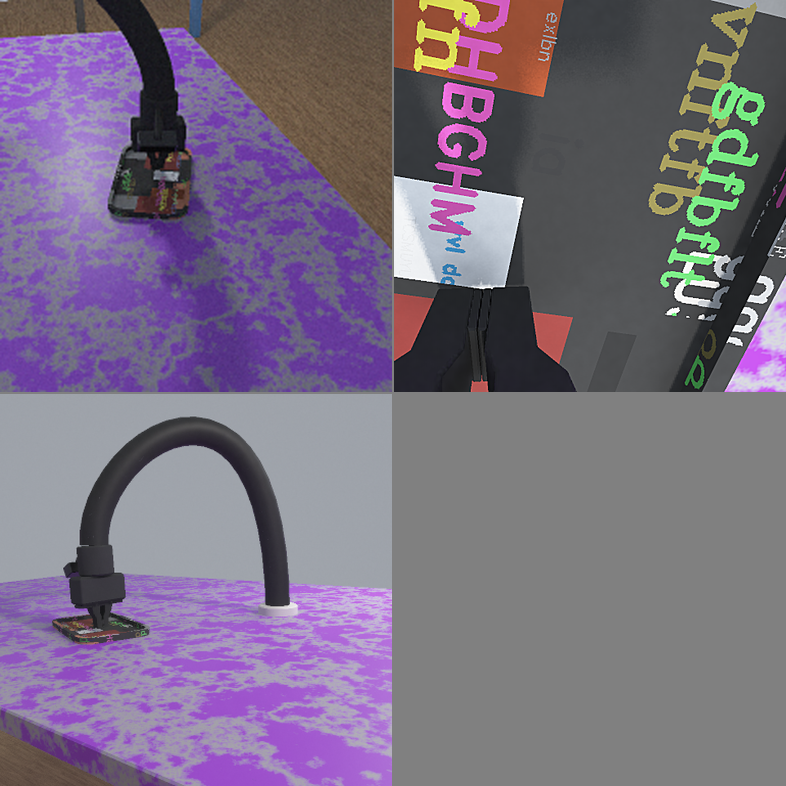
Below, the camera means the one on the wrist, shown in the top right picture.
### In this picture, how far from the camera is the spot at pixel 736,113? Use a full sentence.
The spot at pixel 736,113 is at a depth of 11.5 centimetres.

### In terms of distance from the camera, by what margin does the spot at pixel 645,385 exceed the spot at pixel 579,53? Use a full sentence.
Taking the spot at pixel 579,53 as the reference, the spot at pixel 645,385 is farther away by 5.0 centimetres.

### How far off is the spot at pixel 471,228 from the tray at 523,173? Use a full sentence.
The tray at 523,173 and the spot at pixel 471,228 sit about 2.1 centimetres from each other.

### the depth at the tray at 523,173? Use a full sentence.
By my estimate, the tray at 523,173 is 11.4 centimetres from the camera.

